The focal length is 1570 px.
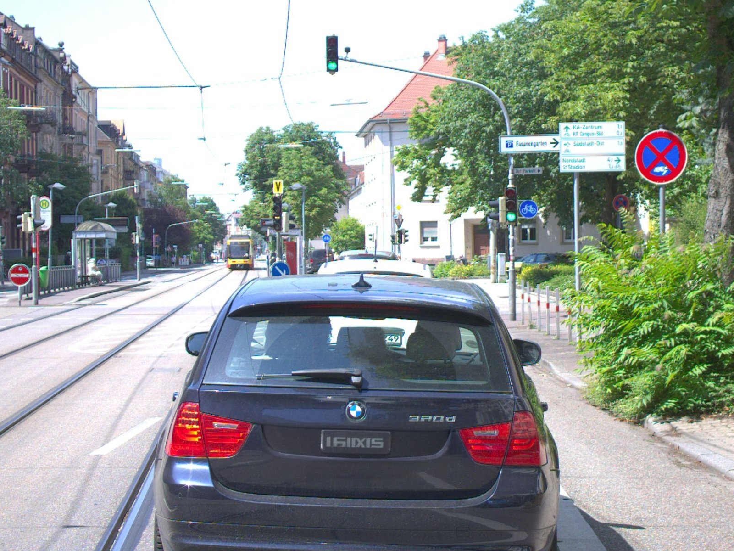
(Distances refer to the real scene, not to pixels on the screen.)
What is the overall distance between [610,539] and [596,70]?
127ft

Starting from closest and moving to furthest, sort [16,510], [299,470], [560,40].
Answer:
[299,470], [16,510], [560,40]

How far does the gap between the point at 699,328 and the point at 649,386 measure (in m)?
0.98

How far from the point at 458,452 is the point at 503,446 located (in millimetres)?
181

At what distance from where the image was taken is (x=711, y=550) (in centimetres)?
852

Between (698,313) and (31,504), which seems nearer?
(31,504)

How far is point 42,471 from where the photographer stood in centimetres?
1103

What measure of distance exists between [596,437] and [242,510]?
834cm

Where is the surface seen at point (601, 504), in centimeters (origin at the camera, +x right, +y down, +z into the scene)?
(150, 145, 1004)

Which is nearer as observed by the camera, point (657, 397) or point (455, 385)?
point (455, 385)

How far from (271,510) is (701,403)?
9282 millimetres

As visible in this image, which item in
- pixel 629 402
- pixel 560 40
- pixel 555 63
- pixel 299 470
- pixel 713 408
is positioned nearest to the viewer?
pixel 299 470

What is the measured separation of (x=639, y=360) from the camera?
16186 millimetres

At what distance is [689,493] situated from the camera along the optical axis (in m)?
10.7

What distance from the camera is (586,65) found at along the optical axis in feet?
144

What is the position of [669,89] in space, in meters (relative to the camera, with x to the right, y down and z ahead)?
(8.37, -5.12, 43.63)

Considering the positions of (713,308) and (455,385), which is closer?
(455,385)

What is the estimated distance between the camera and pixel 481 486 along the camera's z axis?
616cm

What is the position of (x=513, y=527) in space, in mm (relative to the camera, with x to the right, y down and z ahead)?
(564, 961, 6053)

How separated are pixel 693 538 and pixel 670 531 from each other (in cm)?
17

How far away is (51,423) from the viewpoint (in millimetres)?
14209

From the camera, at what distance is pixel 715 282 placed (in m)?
15.5

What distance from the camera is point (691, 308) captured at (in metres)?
15.6
